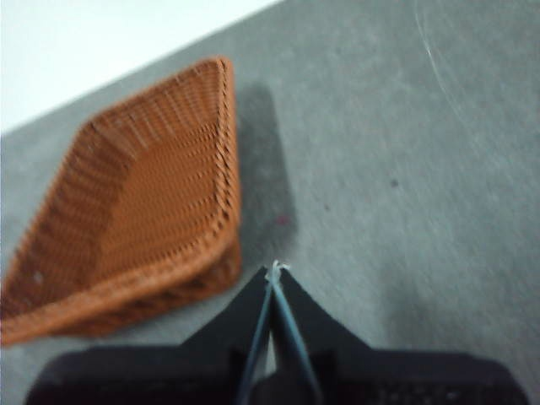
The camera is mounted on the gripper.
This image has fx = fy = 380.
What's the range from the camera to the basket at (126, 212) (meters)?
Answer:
0.383 metres
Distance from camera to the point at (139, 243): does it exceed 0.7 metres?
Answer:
No
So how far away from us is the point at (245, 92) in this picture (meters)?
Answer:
0.488 metres
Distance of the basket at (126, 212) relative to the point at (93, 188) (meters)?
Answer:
0.040 metres
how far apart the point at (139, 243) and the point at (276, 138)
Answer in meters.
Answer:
0.166 metres
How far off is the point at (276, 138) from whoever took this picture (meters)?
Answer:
0.387 metres
